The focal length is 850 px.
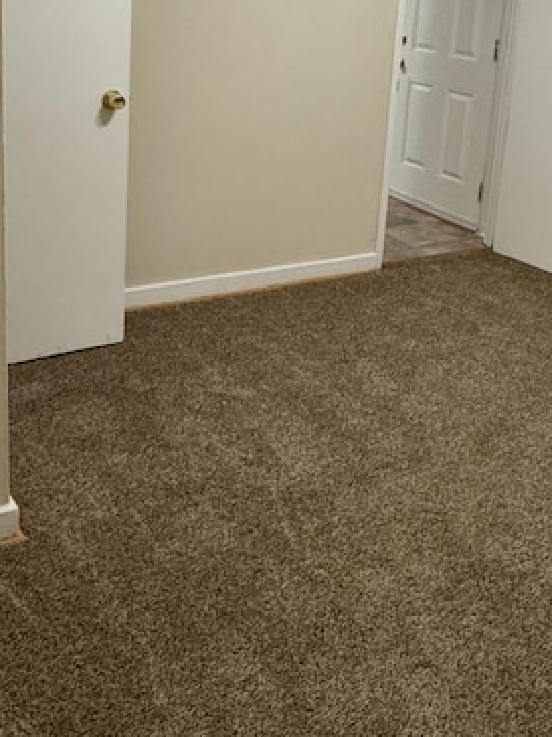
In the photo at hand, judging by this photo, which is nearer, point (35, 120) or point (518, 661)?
point (518, 661)

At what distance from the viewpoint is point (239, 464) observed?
255cm

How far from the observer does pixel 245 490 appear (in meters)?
2.44

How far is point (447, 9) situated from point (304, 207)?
5.85 feet

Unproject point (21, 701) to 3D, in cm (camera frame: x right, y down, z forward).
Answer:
(-45, 59, 183)

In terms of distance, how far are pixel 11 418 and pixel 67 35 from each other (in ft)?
3.95

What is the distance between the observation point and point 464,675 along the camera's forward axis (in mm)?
1868

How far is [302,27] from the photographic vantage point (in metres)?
3.42

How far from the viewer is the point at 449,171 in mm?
4837

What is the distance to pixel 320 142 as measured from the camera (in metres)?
3.69

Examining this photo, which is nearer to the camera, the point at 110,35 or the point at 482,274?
the point at 110,35

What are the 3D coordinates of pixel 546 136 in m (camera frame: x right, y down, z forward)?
(1.32, -1.12, 3.92)

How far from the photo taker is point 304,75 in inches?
139

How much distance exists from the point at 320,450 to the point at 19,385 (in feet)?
3.36

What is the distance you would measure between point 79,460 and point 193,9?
1.73 metres

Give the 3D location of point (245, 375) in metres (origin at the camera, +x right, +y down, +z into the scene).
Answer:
(-0.09, 0.01, 3.04)

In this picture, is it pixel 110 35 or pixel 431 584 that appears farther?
pixel 110 35

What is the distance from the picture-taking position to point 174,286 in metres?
3.60

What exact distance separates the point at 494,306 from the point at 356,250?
2.36 ft

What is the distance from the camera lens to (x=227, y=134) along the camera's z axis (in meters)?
3.46

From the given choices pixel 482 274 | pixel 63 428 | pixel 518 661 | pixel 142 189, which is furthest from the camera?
pixel 482 274

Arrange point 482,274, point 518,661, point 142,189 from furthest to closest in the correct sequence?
point 482,274
point 142,189
point 518,661

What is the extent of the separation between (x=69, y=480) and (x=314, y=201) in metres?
1.81
